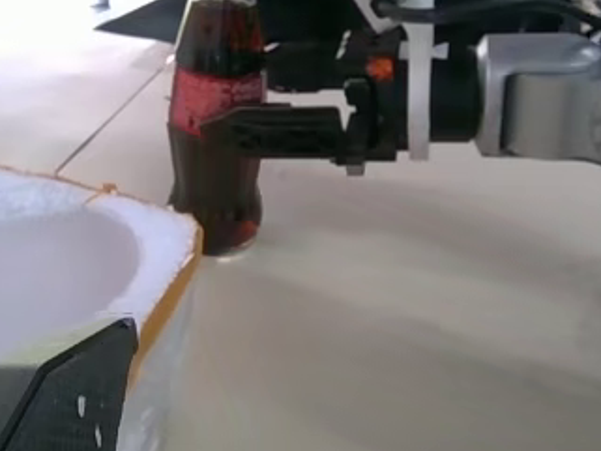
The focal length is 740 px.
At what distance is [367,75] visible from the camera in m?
0.367

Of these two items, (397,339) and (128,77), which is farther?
(128,77)

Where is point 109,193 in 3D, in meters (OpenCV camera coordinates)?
(-0.073, -0.012, 0.285)

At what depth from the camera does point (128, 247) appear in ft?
0.872

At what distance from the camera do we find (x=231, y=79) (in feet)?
1.236

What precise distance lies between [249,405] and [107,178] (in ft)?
0.697

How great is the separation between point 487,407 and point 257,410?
0.361 ft

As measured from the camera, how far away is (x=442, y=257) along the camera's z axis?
0.448m

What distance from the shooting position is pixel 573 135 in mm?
356

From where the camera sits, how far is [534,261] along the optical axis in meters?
0.457

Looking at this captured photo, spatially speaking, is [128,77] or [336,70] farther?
[128,77]

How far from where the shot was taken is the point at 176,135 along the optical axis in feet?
1.306

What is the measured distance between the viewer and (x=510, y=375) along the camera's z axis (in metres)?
0.364

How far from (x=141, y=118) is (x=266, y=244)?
0.585 ft

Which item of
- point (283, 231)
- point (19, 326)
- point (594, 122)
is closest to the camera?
point (19, 326)

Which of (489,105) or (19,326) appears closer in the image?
(19,326)

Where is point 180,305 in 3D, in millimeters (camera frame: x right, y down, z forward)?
(-45, 30, 274)

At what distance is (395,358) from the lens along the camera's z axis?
36.7cm

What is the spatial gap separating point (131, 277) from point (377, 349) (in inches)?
6.20

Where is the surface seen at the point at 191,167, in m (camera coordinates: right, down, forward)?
(-0.058, -0.030, 0.400)

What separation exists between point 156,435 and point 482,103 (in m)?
0.218

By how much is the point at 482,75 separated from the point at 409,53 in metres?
0.038

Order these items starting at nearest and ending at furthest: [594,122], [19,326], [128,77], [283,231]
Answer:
[19,326]
[594,122]
[283,231]
[128,77]
